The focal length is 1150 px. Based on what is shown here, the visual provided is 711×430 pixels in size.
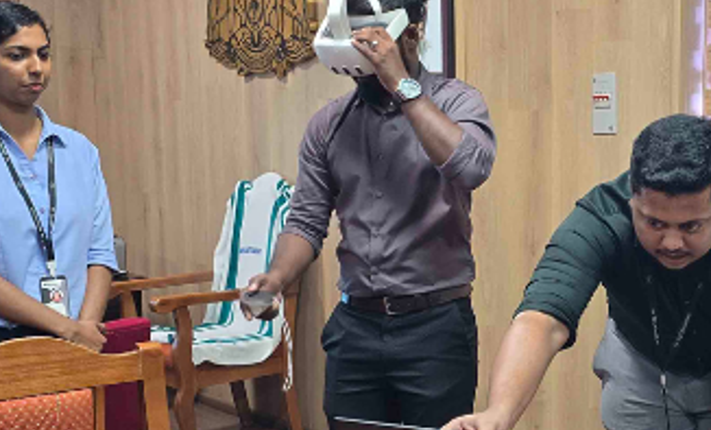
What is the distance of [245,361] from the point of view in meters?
4.77

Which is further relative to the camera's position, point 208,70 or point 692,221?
point 208,70

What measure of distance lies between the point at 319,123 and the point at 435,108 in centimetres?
37

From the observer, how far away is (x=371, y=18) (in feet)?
8.07

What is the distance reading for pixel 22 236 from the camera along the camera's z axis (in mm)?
2779

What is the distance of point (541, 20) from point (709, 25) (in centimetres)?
55

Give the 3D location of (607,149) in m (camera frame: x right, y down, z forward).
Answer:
(0.77, -0.20, 3.48)

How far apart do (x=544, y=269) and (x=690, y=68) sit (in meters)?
1.47

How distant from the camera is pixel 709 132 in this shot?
6.07 ft

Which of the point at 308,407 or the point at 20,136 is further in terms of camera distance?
the point at 308,407

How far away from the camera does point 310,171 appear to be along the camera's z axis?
277 cm

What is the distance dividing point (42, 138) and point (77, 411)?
1013mm

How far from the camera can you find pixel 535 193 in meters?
3.66

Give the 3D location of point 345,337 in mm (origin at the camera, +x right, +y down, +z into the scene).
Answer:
(-21, 281, 2652)

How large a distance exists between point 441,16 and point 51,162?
1.28 metres

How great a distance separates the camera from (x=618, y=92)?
3.42m

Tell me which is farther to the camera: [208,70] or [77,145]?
[208,70]

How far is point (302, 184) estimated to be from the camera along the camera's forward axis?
2814mm

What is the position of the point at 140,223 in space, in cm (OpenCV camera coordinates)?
(-109, 5, 606)

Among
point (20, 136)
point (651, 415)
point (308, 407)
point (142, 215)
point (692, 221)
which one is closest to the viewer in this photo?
point (692, 221)

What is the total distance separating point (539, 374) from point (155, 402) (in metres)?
0.69

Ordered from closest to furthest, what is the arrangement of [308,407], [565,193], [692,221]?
1. [692,221]
2. [565,193]
3. [308,407]

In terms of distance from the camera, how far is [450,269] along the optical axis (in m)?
2.62
